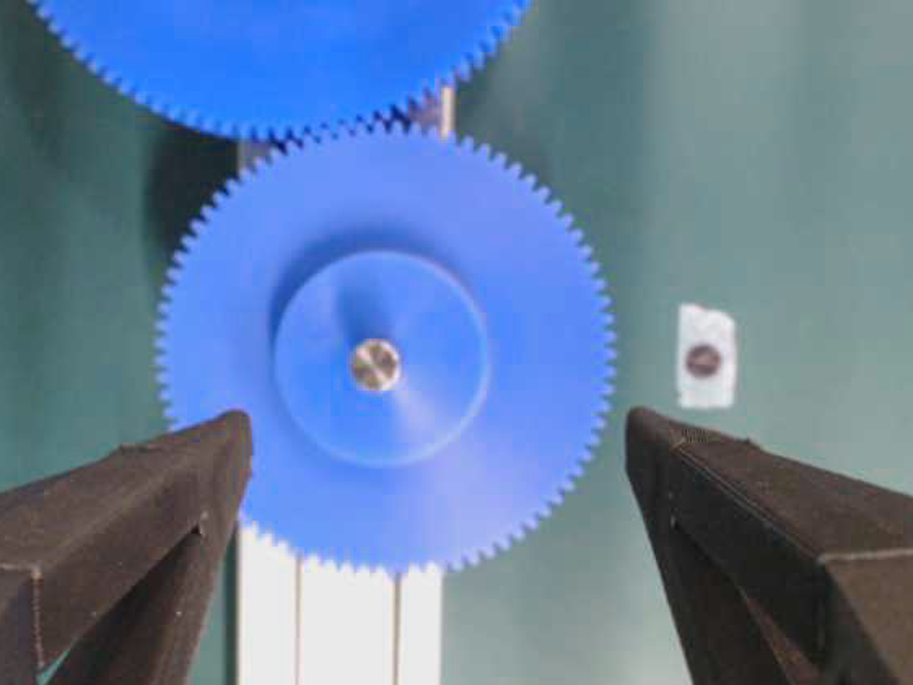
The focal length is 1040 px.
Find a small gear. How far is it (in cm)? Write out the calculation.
Position in the image: (383, 293)
Edge pixels: (254, 171), (533, 526)
Size in pixels = sqrt((533 - 254)**2 + (526 - 171)**2) = 452 px
True size ~ 12.0 cm
Distance = focal length * true size / size in pixels = 1040 * 12.0 / 452 = 27.6 cm
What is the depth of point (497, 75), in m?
0.32
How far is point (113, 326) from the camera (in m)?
0.33
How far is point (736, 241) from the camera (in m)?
0.32
